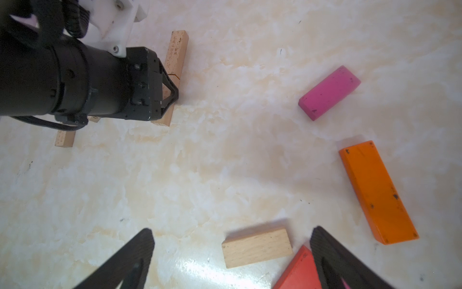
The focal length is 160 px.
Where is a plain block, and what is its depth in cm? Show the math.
Pixel: (257, 247)
Edge pixels: (223, 255), (289, 240)
Size in pixels = √((289 - 223)² + (255 - 240)²) = 68 px
Physical size ≈ 7.5 cm
Distance = focal length · physical size / size in pixels = 160 · 7.5 / 68 = 17.6 cm
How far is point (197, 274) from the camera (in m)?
0.20
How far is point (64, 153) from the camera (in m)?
0.31
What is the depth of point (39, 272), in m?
0.27
